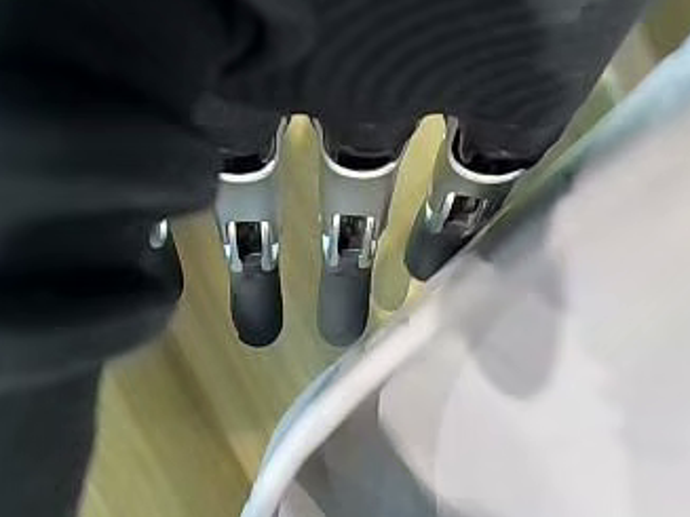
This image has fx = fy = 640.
Find the distance between the spot at (496, 15) and the camera. (in centimeters) About 7.1 centimeters.
depth of the spot at (560, 62)
(in centimeters) About 8.0 centimeters.
Determine whether the spot at (368, 112) is positioned farther from the camera than the spot at (492, 484). Reply YES or NO. NO.
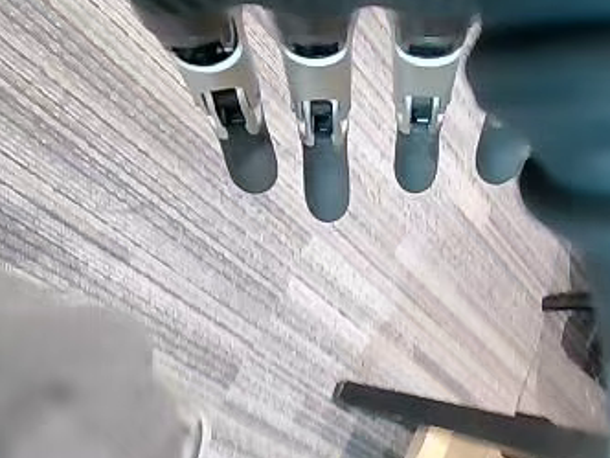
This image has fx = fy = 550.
Find the distance between the spot at (605, 157) and the camera. (in centimeters) About 5.1 centimeters.
depth of the spot at (157, 332)
(in centimeters) About 40.5 centimeters.
Determine whether the spot at (261, 166) is positioned farther from the camera than the spot at (168, 379). Reply YES or NO. NO.
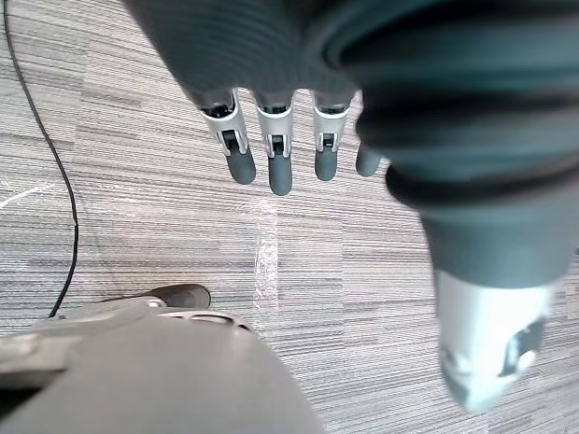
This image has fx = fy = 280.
Find the distance between the spot at (343, 379) and the camera. (in centimeters) About 61.3 centimeters.
depth of the spot at (386, 153)
(in centimeters) About 6.6 centimeters.
Determine whether the spot at (141, 106) is positioned farther from the camera than the spot at (372, 69). Reply YES or NO. YES.
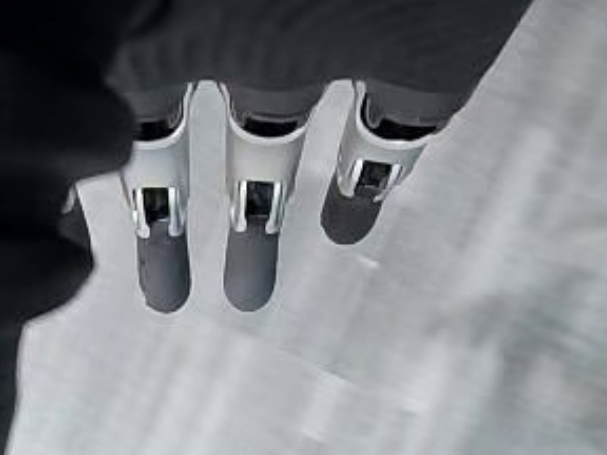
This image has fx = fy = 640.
Find the distance between the spot at (441, 28) and the camera. (in centimeters) About 9.0 centimeters.
depth of the spot at (426, 371)
(in centimeters) About 58.4 centimeters.
Determine whether the spot at (365, 62) is positioned farther from the camera than the spot at (601, 264). Reply YES or NO. NO.
